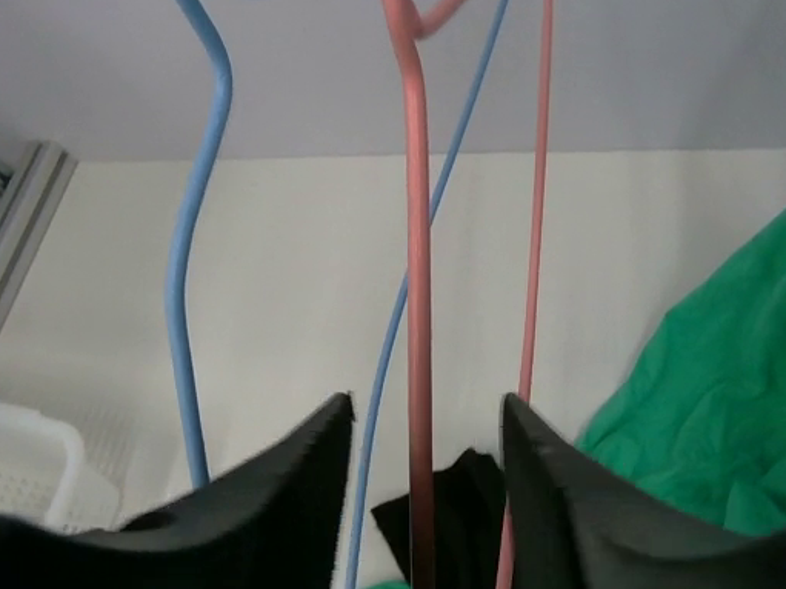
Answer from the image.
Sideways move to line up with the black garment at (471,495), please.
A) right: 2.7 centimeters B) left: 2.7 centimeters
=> A
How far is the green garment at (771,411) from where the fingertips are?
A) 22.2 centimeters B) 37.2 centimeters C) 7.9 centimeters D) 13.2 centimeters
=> B
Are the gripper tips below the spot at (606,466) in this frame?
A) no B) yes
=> A
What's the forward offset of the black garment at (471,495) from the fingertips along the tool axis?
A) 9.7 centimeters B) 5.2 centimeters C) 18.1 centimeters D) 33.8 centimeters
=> A
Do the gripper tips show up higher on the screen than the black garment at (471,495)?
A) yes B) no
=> A
